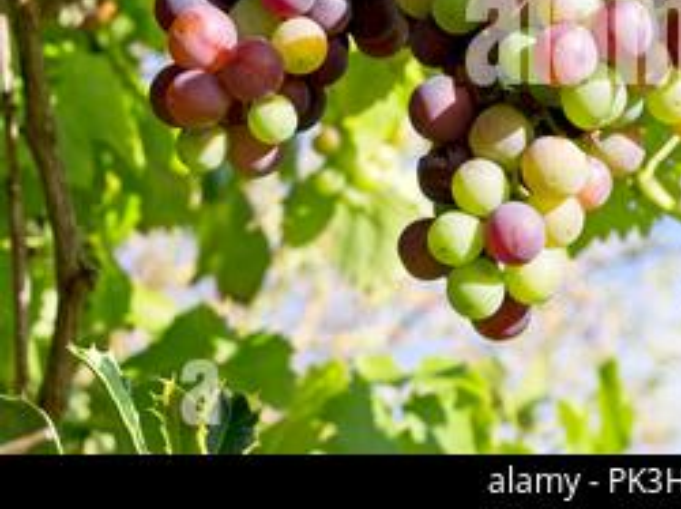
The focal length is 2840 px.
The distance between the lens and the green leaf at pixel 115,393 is 82.4 cm.
